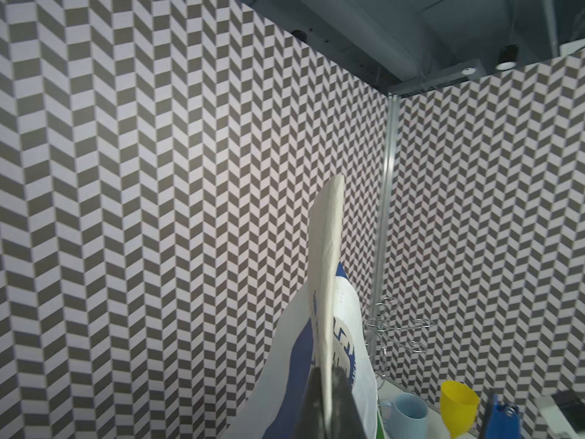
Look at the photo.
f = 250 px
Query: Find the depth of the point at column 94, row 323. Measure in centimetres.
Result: about 41.7 centimetres
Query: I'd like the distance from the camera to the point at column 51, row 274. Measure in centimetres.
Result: about 38.4 centimetres
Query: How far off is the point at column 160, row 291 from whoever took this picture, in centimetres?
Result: about 47.1 centimetres
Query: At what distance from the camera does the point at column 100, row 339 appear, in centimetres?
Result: about 42.3 centimetres
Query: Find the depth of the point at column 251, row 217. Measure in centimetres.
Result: about 57.0 centimetres
